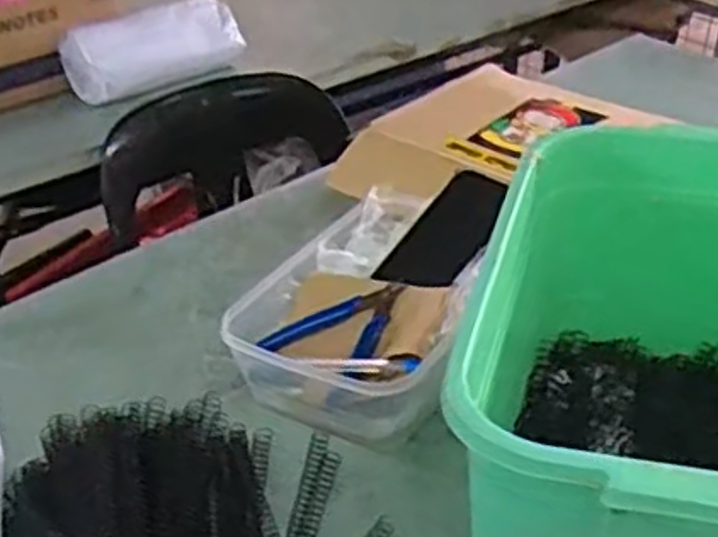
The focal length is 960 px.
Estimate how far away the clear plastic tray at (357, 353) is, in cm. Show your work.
Edges: (281, 414), (478, 253)
Physical span ≈ 19.7 cm
Span in the image = √((478 - 281)² + (414 - 253)²) = 254 px
Depth = focal length · physical span / span in the image = 960 · 19.7 / 254 = 74.5 cm
